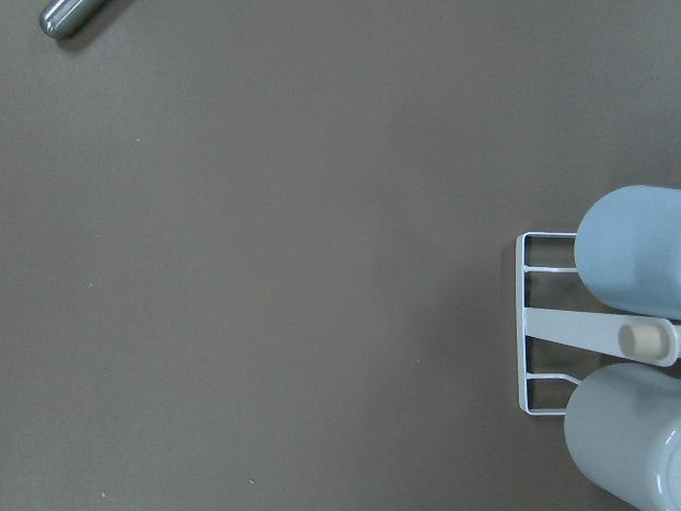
### Seen from the camera, which is farther off, the spot at pixel 321,418 or the spot at pixel 611,488? Answer in a sentence.
Of the pair the spot at pixel 321,418 and the spot at pixel 611,488, the one farther out is the spot at pixel 321,418.

### What's the range from the camera to the spot at pixel 361,47? Use millimeters. Answer in a sentence.
The distance from the camera to the spot at pixel 361,47 comes out to 397 mm.

### Determine whether the spot at pixel 8,295 is positioned at a distance of less than 620 mm from the camera.
Yes

### 190 mm: is the spot at pixel 57,119 farther than that from the camera?
Yes

### I want to know how far the spot at pixel 127,167 is from the camera. Use millimeters. Answer in a sentence.
Looking through the camera, the spot at pixel 127,167 is about 390 mm away.

### quick q: the spot at pixel 142,43 under 700 mm from the cam?
Yes

